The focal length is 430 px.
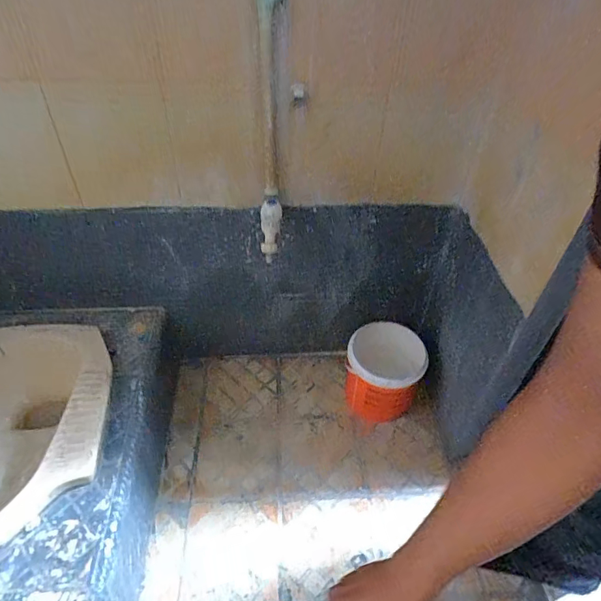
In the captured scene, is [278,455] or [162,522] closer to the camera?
[162,522]

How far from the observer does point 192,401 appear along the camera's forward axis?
1161 millimetres

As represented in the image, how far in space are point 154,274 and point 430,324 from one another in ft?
2.352

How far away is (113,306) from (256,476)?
1.871 feet

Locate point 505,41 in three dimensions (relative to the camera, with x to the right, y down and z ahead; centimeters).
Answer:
(38.1, -48.1, 79.7)

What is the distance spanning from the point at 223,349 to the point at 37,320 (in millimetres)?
483

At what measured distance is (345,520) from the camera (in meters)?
0.973

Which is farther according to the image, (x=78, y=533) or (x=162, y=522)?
(x=162, y=522)

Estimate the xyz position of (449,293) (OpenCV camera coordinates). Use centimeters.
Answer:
(37.6, -1.9, 108.3)

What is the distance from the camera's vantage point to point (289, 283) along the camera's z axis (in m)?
1.152

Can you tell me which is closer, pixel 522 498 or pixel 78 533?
pixel 522 498

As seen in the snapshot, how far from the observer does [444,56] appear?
83.3 cm

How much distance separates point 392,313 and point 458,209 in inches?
12.17

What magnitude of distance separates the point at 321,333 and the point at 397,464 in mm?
419

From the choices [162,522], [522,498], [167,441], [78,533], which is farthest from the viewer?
[167,441]

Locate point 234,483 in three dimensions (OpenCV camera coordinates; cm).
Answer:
(-15.9, 44.3, 104.0)

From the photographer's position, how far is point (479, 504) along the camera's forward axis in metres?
0.417

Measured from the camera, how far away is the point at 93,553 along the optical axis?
721mm

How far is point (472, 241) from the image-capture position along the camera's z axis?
102.5 centimetres

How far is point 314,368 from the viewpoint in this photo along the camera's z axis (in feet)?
4.234

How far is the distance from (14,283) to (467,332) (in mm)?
1112

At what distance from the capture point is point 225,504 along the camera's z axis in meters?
0.998

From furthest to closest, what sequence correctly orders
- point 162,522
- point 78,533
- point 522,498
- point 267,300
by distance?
point 267,300, point 162,522, point 78,533, point 522,498
